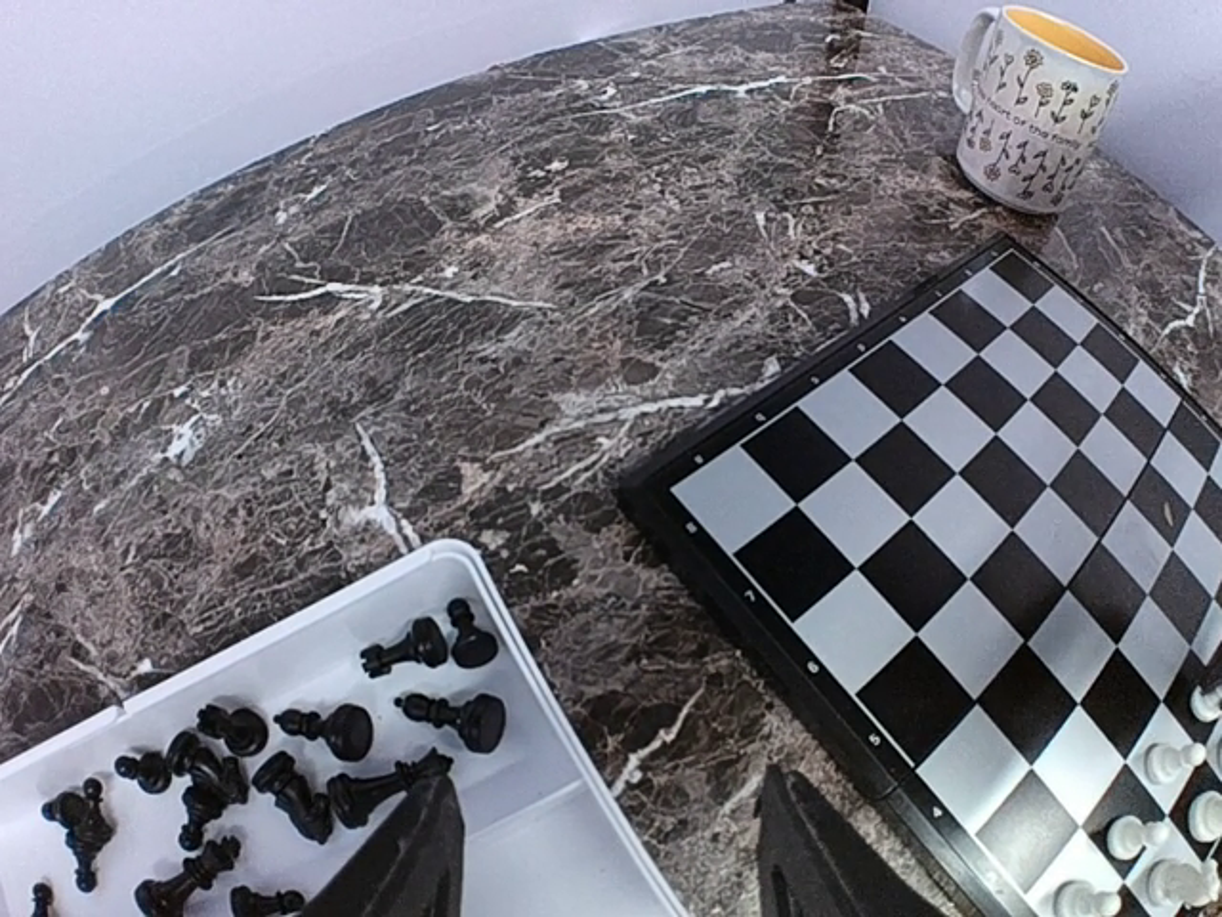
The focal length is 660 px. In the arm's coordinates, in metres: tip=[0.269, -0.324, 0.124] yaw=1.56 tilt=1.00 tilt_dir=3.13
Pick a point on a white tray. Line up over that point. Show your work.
White tray: pixel (554, 849)
Spot straight below the gripper: (610, 824)
Offset right in the picture: about -0.017 m
Offset up in the picture: about -0.007 m
Picture right, in the arm's axes = (cos(yaw), sin(yaw)) = (cos(1.56), sin(1.56)) = (0.011, 1.000)
Picture up, in the arm's axes = (-sin(yaw), cos(yaw)) = (-1.000, 0.011)
Move = offset right * picture right + offset up * picture up = -0.017 * (0.011, 1.000) + (-0.007) * (-1.000, 0.011) = (0.007, -0.017) m
New position = tip + move = (0.269, -0.324) + (0.007, -0.017) = (0.276, -0.341) m
Length of the move = sqrt(0.007^2 + (-0.017)^2) = 0.018 m
Already lined up (within 0.02 m)? 0.018 < 0.02, so yes
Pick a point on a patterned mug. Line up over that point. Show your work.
Patterned mug: pixel (1037, 81)
Spot straight below the gripper: (610, 824)
Offset right in the picture: about 0.257 m
Offset up in the picture: about 0.325 m
Picture right, in the arm's axes = (cos(yaw), sin(yaw)) = (cos(1.56), sin(1.56)) = (0.011, 1.000)
Picture up, in the arm's axes = (-sin(yaw), cos(yaw)) = (-1.000, 0.011)
Move = offset right * picture right + offset up * picture up = 0.257 * (0.011, 1.000) + 0.325 * (-1.000, 0.011) = (-0.322, 0.261) m
New position = tip + move = (0.269, -0.324) + (-0.322, 0.261) = (-0.053, -0.063) m
Length of the move = sqrt((-0.322)^2 + 0.261^2) = 0.414 m
Already lined up (within 0.02 m)? 0.414 >= 0.02, so no
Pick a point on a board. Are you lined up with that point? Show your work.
Board: pixel (951, 526)
Spot straight below the gripper: (610, 824)
Offset right in the picture: about 0.129 m
Offset up in the picture: about 0.093 m
Picture right, in the arm's axes = (cos(yaw), sin(yaw)) = (cos(1.56), sin(1.56)) = (0.011, 1.000)
Picture up, in the arm's axes = (-sin(yaw), cos(yaw)) = (-1.000, 0.011)
Move = offset right * picture right + offset up * picture up = 0.129 * (0.011, 1.000) + 0.093 * (-1.000, 0.011) = (-0.092, 0.130) m
New position = tip + move = (0.269, -0.324) + (-0.092, 0.130) = (0.177, -0.194) m
Length of the move = sqrt((-0.092)^2 + 0.130^2) = 0.159 m
Lined up (within 0.02 m)? 0.159 >= 0.02, so no
